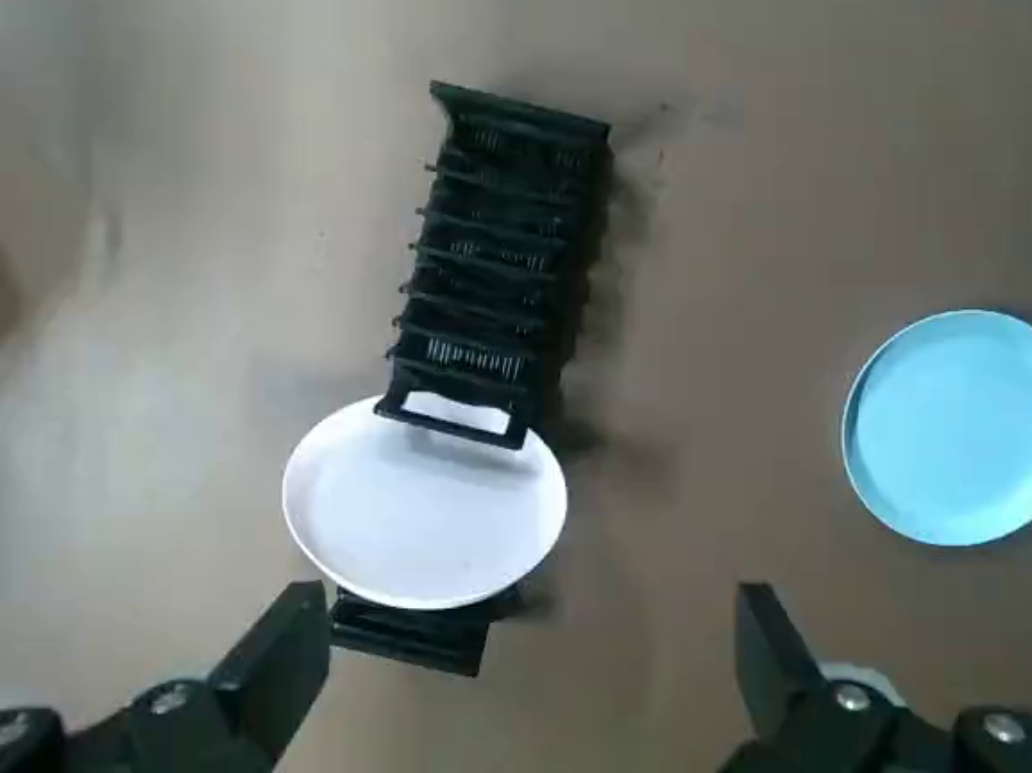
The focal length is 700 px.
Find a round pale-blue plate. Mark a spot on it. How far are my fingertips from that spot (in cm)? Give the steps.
Where the fingertips would meet: at (536, 589), depth ≈ 15.6 cm
Round pale-blue plate: at (963, 414), depth ≈ 53.8 cm
Ahead = object depth − fingertip depth = 53.8 − 15.6 = 38.2 cm
Right of the fingertips ≈ 31.2 cm
Down from the fingertips ≈ -0.2 cm
Straight-line distance = √(ahead² + right² + down²) = √(38.2² + 31.2² + (-0.2)²) = 49.3 cm
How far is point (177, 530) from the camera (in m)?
0.564
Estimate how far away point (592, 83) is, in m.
0.511
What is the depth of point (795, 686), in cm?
10.4
